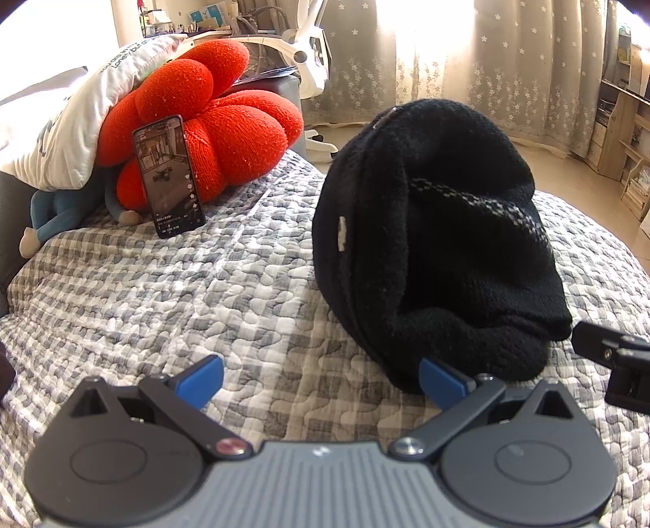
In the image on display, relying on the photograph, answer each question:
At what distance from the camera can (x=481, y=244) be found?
18.0 centimetres

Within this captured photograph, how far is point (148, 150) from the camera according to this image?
1.093 ft

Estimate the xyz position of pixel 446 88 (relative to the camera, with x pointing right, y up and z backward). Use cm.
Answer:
(79.4, 123.0, -147.1)

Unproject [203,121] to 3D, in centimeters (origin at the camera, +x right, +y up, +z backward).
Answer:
(-18.1, 25.7, -40.1)

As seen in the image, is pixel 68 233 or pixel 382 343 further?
pixel 68 233

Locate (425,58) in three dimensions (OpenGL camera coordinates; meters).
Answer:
(0.641, 1.368, -1.362)

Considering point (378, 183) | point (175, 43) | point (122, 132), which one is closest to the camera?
point (378, 183)

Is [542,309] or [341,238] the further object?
[542,309]

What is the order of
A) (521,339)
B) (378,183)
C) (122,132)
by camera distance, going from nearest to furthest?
(378,183), (521,339), (122,132)

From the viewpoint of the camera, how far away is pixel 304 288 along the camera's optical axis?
281 millimetres

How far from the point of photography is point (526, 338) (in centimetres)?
17.4

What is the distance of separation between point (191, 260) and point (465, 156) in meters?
0.31

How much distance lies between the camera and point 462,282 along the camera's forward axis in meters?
0.18

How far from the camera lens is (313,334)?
24.5 cm

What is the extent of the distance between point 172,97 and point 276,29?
1532 millimetres

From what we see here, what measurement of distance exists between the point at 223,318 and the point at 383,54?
187.5cm

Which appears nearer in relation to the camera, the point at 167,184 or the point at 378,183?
the point at 378,183

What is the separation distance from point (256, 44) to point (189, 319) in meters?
1.20

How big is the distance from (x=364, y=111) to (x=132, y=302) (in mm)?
1869

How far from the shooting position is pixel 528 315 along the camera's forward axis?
0.18 meters

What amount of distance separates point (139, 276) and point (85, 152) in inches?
9.49

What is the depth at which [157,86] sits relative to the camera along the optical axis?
0.32m

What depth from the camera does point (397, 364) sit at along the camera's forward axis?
0.17 m
